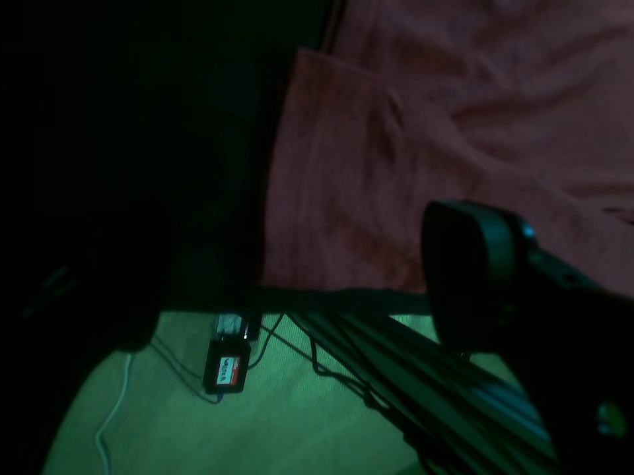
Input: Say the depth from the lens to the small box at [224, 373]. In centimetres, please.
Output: 87.7
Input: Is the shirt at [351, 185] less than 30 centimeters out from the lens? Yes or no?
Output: Yes
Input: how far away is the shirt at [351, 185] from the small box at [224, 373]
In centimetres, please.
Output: 84.2
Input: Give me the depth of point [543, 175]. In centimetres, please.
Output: 22.7
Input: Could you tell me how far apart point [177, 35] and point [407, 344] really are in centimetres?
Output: 34.2
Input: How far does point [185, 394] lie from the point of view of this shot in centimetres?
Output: 90.2
